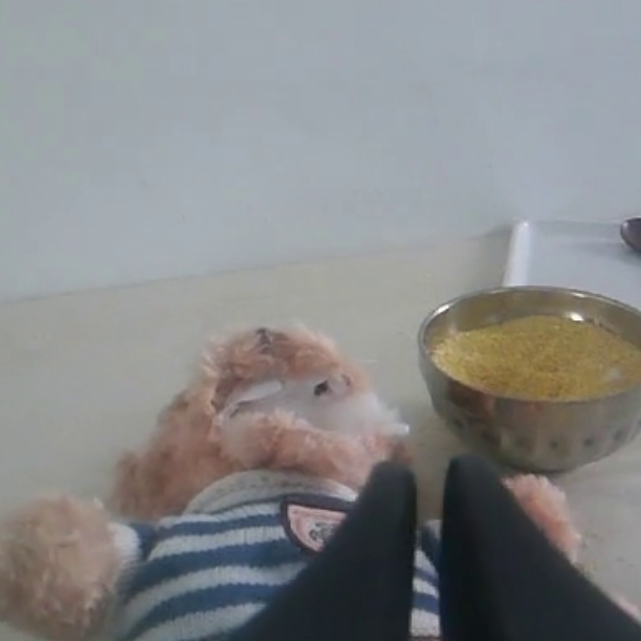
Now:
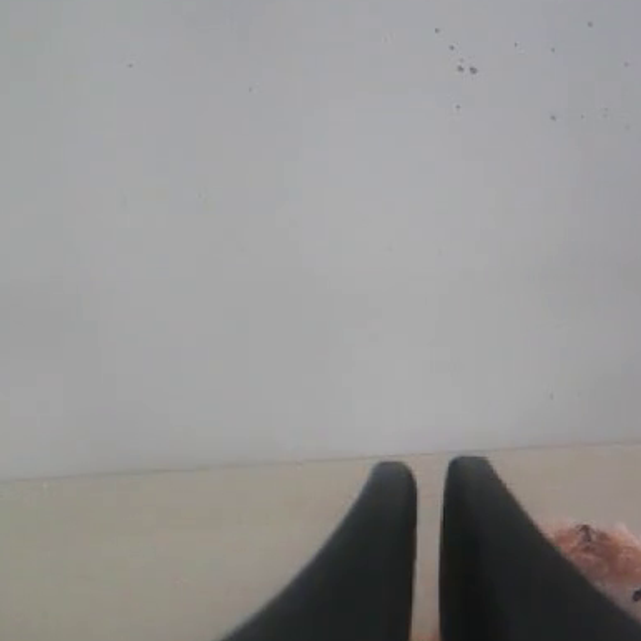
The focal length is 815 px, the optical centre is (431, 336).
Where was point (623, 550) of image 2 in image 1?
[302, 348]
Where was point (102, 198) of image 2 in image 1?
out of view
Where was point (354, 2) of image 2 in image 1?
out of view
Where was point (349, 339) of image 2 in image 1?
[7, 159]
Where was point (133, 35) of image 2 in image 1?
out of view
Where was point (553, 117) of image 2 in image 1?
out of view
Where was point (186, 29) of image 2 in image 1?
out of view
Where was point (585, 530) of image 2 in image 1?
[262, 332]
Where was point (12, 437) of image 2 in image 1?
out of view
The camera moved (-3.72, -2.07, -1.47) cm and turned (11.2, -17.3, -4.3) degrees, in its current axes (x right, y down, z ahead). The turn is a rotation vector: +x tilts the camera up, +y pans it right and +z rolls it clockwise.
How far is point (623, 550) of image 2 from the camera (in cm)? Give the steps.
Same point in image 1: (302, 348)
Lens distortion: small
Without the rotation = (302, 348) rotated by (-11.2, 17.3, 4.3) degrees = (544, 510)
Shift in x = 544 - 623 = -79 px
Pixels from centre = 544 - 431 = 113 px
Depth = (focal length * move right - pixels from centre * move ahead) / shift = (815 * (-3.72) - 113 * (-1.47)) / (-79) = (-3031.8 - (-166.11)) / (-79) = -2865.69 / (-79) = 36.3 cm
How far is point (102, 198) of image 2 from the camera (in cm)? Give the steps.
Same point in image 1: out of view, so can't triangulate
Depth ~ 65.1 cm
